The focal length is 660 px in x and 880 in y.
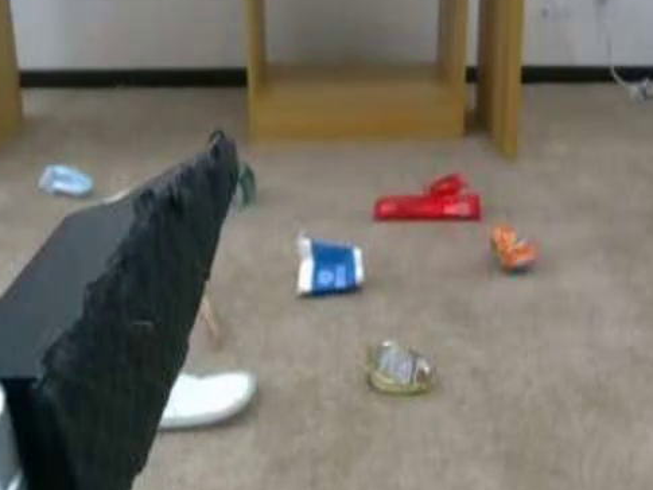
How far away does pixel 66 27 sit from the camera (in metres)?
2.16

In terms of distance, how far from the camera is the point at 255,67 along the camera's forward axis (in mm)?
1748

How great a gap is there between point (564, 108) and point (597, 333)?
1.09 meters

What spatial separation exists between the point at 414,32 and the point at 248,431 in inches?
58.10

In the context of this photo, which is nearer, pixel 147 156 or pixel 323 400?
pixel 323 400

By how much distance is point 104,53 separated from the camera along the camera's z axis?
2.18 meters

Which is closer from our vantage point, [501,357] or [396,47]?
[501,357]

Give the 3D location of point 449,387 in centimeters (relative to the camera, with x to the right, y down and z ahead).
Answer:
(18.1, 15.6, 94.6)

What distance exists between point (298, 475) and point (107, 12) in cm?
164.4

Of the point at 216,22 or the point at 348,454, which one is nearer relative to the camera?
the point at 348,454

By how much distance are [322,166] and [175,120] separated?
0.53 m

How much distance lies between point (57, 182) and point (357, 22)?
101.0 centimetres

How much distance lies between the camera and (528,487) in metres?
0.79

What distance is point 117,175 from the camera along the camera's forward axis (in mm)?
1621

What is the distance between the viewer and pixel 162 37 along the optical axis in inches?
85.17

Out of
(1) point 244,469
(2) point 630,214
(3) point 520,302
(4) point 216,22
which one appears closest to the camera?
(1) point 244,469

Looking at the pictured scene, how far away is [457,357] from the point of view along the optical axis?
1000 mm

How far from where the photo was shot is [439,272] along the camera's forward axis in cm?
119.6

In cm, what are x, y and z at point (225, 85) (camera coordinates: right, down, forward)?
(-32.0, -39.6, 219.7)

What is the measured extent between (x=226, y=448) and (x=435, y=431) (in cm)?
27.0

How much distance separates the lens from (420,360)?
0.93 m

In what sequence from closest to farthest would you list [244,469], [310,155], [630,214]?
[244,469] → [630,214] → [310,155]

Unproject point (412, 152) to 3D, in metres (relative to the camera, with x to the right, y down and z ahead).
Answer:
(0.227, -0.181, 1.676)
